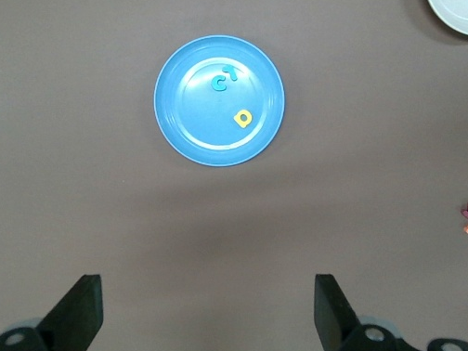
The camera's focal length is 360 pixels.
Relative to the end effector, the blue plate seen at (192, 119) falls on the left.
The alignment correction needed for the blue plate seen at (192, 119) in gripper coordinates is 0.052 meters left and 0.069 meters up.
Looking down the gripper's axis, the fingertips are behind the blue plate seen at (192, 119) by 0.407 meters.
